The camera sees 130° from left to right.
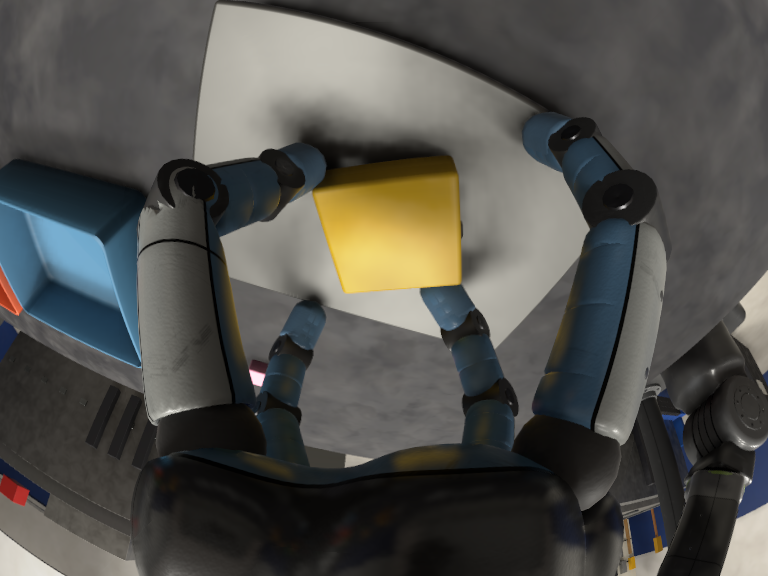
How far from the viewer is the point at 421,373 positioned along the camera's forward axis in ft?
0.915

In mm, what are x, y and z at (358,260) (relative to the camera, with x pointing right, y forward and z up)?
(-10, 129, 11)

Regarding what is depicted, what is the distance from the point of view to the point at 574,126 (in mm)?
77

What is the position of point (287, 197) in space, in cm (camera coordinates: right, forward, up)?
(-2.8, 9.2, 2.6)

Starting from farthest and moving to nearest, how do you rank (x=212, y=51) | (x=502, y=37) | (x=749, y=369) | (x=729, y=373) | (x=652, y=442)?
(x=749, y=369)
(x=652, y=442)
(x=729, y=373)
(x=502, y=37)
(x=212, y=51)

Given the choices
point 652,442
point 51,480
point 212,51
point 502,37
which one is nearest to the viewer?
point 212,51

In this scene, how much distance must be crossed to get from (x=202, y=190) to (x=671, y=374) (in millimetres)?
591

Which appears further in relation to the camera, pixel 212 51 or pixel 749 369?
pixel 749 369

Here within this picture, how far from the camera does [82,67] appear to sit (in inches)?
4.22

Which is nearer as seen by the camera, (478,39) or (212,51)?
(212,51)

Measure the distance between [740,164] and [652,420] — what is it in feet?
1.813

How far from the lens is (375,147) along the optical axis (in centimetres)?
11.5

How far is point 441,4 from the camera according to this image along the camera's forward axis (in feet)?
0.336

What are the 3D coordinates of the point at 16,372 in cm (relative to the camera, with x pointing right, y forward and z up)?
(-191.5, 96.7, -44.0)

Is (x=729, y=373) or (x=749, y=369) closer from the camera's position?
(x=729, y=373)

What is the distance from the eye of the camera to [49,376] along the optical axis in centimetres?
107.3

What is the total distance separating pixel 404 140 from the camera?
11.3cm

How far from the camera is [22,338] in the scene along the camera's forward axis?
1086mm

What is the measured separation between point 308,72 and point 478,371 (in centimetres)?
12.7

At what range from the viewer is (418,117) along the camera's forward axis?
107mm

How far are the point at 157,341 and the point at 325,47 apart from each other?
0.327ft

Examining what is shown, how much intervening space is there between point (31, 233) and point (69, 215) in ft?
0.486

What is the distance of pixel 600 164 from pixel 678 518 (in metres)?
0.664
